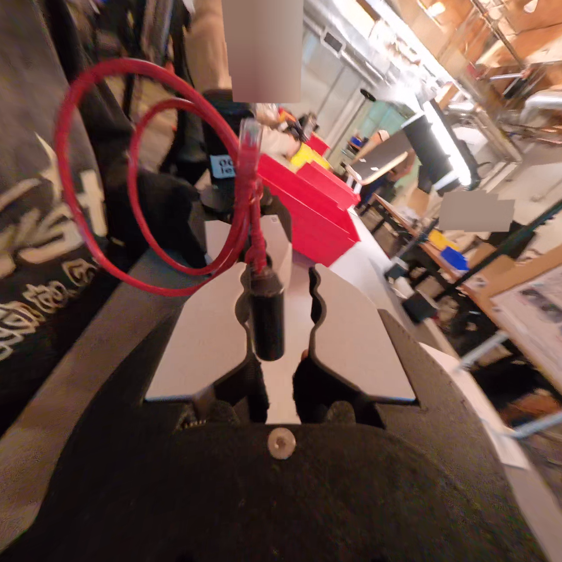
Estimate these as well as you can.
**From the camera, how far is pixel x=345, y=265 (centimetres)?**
65.7

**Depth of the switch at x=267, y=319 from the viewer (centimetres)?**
14.8

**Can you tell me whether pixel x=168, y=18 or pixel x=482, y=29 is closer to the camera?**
pixel x=168, y=18

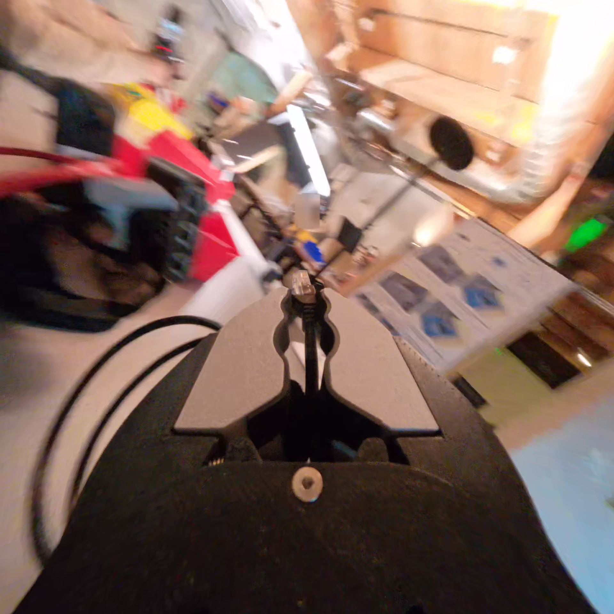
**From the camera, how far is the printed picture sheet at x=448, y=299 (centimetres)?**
61.7

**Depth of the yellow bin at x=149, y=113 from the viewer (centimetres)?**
111.3

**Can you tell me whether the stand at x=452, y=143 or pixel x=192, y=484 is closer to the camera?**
pixel x=192, y=484

